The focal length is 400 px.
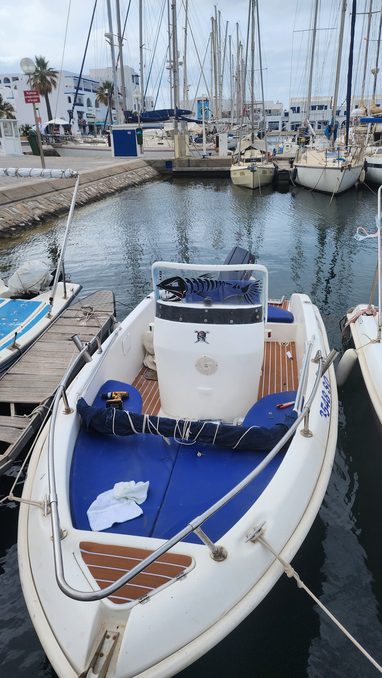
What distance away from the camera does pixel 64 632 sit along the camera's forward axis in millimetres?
2109

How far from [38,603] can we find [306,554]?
2.36m

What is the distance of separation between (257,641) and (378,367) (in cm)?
308

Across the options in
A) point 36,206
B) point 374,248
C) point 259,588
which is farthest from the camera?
point 36,206

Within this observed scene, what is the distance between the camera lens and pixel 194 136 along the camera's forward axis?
135 feet

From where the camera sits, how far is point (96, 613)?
212cm

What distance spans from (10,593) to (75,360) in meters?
2.03

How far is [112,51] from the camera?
95.0 feet

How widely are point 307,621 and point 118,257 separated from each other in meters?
11.7

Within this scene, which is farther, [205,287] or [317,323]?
[317,323]

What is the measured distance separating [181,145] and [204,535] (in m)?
34.0

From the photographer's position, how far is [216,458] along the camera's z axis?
332 centimetres

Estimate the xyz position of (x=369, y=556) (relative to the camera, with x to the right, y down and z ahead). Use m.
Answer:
(1.61, 1.98, 3.64)

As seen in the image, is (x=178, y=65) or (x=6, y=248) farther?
(x=178, y=65)

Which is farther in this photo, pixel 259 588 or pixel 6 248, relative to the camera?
pixel 6 248

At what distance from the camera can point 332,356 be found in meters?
3.08

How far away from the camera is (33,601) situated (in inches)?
90.5

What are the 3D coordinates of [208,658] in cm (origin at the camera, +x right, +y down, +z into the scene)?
(13, 226, 284)

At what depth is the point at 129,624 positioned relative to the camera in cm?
207

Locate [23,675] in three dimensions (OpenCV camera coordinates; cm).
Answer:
(-118, 237, 283)

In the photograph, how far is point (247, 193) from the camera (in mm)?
23641

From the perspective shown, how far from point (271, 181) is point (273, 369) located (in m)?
23.1

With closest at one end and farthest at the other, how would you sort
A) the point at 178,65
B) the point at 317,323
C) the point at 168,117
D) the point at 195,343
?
the point at 195,343 → the point at 317,323 → the point at 168,117 → the point at 178,65
